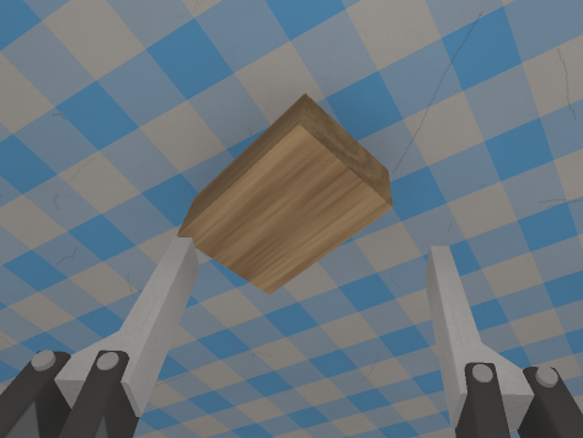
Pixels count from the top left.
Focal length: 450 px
Which way should the end effector shift to line up with the surface at [555, 126], left or right?
Answer: right
Where is the block at [288, 198] left-right relative to the gripper fingers, and how far, in cm?
Answer: left 0.6
Distance the end effector must still advance to draw level with the surface at [555, 126], in cm? Leave out the unit.
Answer: 2.2
Estimate how far from the lens the block at [288, 198] is. I need it in cm. Leave out the unit.
Answer: 13.6
